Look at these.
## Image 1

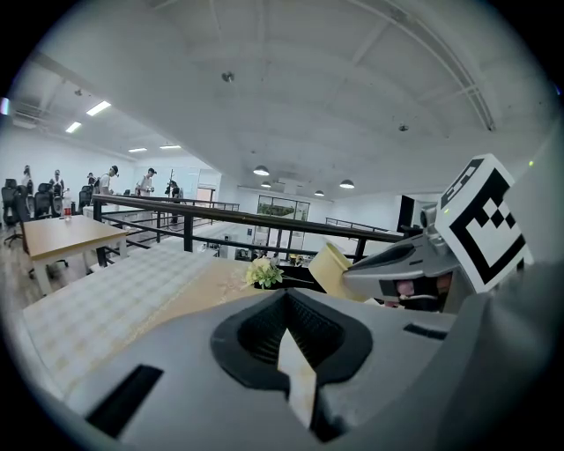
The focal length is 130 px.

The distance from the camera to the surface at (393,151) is 3.2 m.
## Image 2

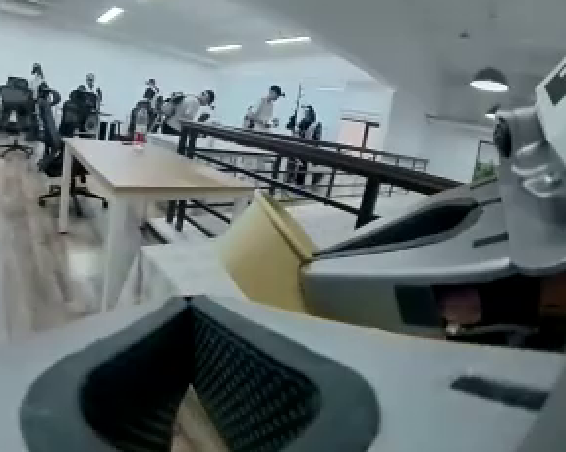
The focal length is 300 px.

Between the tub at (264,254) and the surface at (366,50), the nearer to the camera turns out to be the tub at (264,254).
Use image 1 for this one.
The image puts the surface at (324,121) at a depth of 3.0 m.
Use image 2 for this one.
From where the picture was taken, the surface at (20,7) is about 3.3 m away.
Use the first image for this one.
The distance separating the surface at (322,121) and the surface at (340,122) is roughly 0.5 m.
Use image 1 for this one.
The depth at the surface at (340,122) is 2.9 m.
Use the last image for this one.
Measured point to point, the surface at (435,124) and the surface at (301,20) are 5.3 m apart.
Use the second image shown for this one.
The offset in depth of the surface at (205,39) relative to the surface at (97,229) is 3.0 m.
